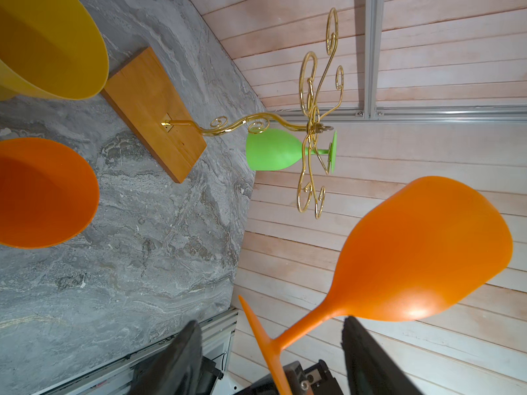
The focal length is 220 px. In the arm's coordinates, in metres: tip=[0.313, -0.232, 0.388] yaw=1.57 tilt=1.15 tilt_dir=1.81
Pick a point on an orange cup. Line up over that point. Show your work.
Orange cup: pixel (52, 199)
Where the gripper would land: (29, 243)
Error right in the picture ≈ 0.039 m
Error up in the picture ≈ 0.021 m
Picture right, in the arm's axes = (cos(yaw), sin(yaw)) = (cos(1.57), sin(1.57)) = (0.001, 1.000)
Picture up, in the arm's axes = (-sin(yaw), cos(yaw)) = (-1.000, 0.001)
Move = error right × picture right + error up × picture up = 0.039 × (0.001, 1.000) + 0.021 × (-1.000, 0.001) = (-0.021, 0.039) m
Target = tip + move = (0.313, -0.232) + (-0.021, 0.039) = (0.292, -0.193) m
Length of the move = √((-0.021)² + 0.039²) = 0.044 m
Lined up before the move (within 0.02 m)? 0.044 ≥ 0.02, so no
